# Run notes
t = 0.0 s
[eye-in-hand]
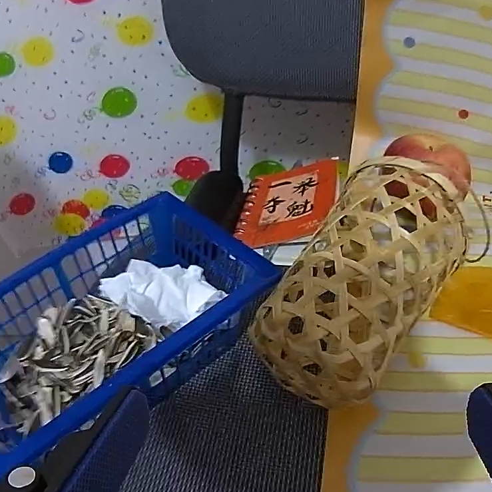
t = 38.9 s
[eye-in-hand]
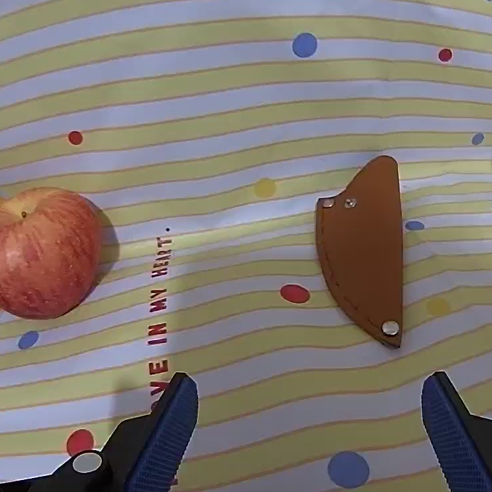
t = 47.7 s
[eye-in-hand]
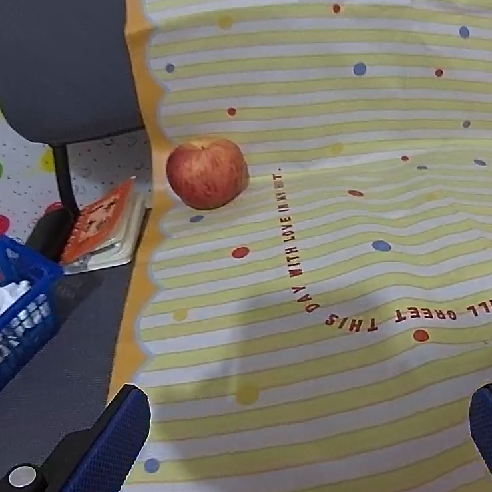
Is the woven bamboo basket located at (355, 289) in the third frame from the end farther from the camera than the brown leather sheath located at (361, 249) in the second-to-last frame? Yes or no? no
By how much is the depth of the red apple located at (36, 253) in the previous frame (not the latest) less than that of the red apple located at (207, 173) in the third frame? 19.6 cm
